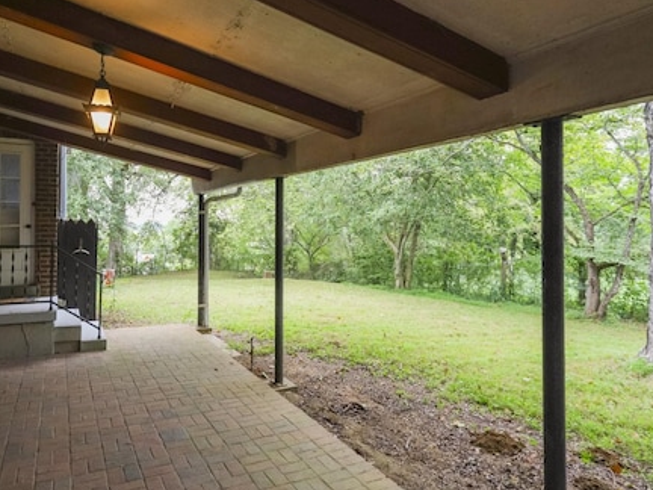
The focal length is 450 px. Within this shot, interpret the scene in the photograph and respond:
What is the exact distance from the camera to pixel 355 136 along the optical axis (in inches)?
147

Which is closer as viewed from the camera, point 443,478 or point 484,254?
point 443,478

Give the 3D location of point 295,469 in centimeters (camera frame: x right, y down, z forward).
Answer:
(-23, 156, 327)

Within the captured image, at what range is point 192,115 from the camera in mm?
4307

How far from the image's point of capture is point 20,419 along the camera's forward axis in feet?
12.1

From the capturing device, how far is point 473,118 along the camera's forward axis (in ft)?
8.76

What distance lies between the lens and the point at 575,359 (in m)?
6.88

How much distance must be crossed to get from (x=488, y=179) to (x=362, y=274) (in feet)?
22.1

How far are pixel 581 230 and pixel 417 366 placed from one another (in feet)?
22.2

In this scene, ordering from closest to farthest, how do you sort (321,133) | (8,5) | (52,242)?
(8,5), (321,133), (52,242)

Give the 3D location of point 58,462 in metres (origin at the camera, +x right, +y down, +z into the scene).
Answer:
(-1.89, 1.52, 3.09)

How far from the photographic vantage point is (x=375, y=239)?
16178mm

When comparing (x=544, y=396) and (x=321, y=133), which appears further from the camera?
(x=321, y=133)

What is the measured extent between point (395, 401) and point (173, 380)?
240cm

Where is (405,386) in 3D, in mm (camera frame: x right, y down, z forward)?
(893, 1631, 5540)

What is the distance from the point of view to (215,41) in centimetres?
272

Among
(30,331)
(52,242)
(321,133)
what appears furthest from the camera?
(52,242)

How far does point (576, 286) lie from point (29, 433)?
39.3 feet

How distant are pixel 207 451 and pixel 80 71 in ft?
11.0

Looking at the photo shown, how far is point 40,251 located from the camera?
21.4ft

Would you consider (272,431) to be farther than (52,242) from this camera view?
No

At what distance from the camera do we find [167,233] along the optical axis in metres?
17.8

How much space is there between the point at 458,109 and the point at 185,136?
3.78 m
